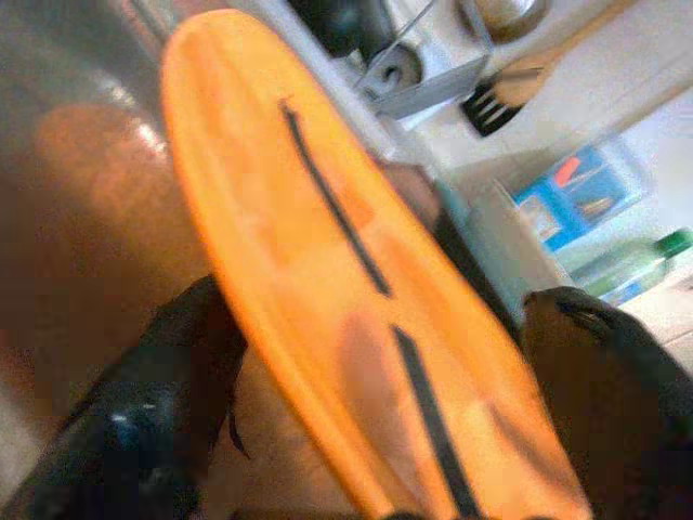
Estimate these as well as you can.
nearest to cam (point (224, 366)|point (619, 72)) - point (224, 366)
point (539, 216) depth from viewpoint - 23.6 inches
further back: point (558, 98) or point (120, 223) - point (558, 98)
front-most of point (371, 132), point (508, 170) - point (371, 132)
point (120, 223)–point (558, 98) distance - 26.7 inches
